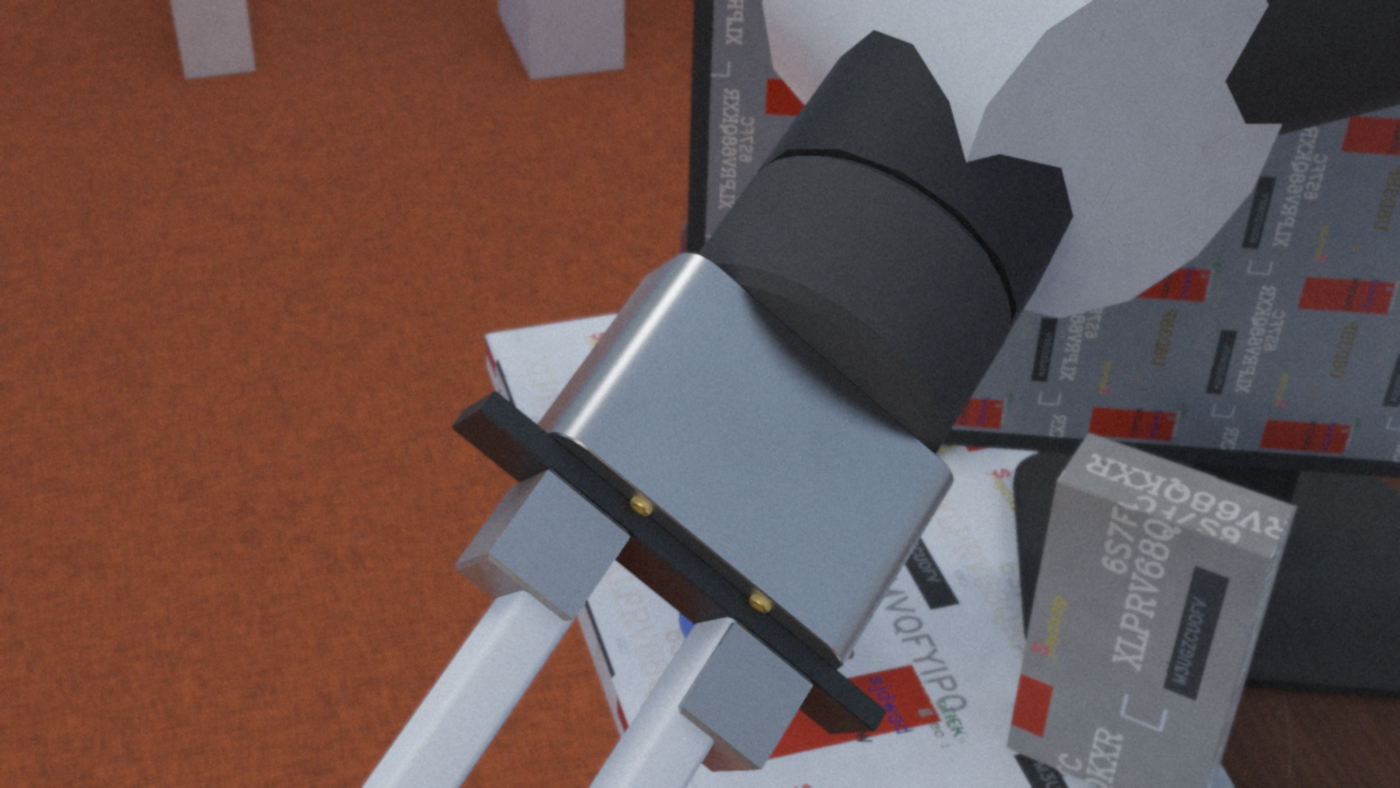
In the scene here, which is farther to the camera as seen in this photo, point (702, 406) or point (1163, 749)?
point (1163, 749)

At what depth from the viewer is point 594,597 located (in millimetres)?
987

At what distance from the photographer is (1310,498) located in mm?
1049

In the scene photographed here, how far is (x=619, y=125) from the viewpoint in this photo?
3203 mm

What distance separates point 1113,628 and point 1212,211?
1.320ft

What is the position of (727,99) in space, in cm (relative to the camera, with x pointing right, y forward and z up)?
(1.3, 85.4, 13.5)

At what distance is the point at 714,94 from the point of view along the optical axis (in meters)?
0.853

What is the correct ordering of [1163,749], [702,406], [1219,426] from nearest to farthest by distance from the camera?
[702,406] < [1163,749] < [1219,426]

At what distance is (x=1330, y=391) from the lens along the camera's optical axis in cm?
92.7

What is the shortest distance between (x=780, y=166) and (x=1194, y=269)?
0.508 meters

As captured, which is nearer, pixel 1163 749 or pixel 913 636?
pixel 1163 749

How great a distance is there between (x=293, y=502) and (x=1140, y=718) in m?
1.721

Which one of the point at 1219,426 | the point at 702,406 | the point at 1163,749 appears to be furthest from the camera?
the point at 1219,426

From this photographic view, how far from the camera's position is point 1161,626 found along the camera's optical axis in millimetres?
821

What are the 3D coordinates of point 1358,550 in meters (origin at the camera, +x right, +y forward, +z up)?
(0.358, 1.016, -0.085)

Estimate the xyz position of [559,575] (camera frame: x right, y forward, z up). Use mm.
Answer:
(-29, 387, -38)

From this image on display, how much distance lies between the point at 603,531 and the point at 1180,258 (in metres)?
0.174

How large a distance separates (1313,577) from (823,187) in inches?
26.34

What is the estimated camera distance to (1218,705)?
0.828m

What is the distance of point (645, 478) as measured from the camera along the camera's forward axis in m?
0.393

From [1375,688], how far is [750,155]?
0.413 meters

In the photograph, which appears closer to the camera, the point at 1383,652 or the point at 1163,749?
the point at 1163,749

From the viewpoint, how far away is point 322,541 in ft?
7.741
